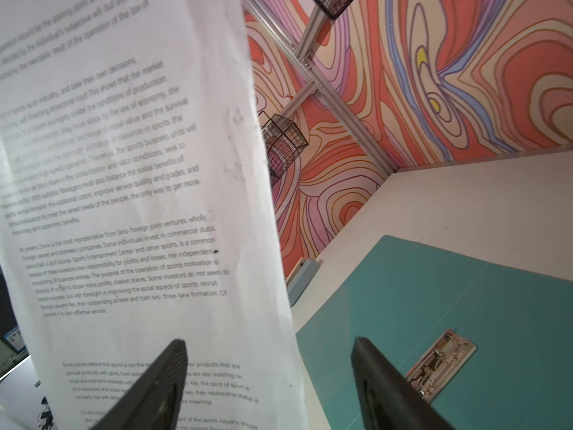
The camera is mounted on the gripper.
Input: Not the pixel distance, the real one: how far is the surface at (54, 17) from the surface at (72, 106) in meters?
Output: 0.038 m
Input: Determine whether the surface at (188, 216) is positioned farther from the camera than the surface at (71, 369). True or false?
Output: False
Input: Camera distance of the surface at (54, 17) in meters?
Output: 0.105 m
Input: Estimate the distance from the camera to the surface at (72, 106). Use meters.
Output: 0.113 m
